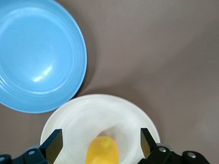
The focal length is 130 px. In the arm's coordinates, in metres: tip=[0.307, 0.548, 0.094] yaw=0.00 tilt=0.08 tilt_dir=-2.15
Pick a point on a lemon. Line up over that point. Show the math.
Lemon: at (102, 150)
Going straight down, the gripper lands at: (106, 106)
Error right in the image ≈ -0.004 m
Error up in the image ≈ -0.058 m
Image right, in the arm's axes = (cos(yaw), sin(yaw)) = (cos(0.00), sin(0.00)) = (1.000, 0.000)
Image up, in the arm's axes = (-sin(yaw), cos(yaw)) = (0.000, 1.000)
Move = error right × image right + error up × image up = -0.004 × (1.000, 0.000) + (-0.058) × (0.000, 1.000) = (-0.004, -0.058) m
Goal = tip + move = (0.307, 0.548) + (-0.004, -0.058) = (0.303, 0.490) m
Length of the move = √((-0.004)² + (-0.058)²) = 0.058 m
Lined up already (within 0.02 m)? 0.058 ≥ 0.02, so no
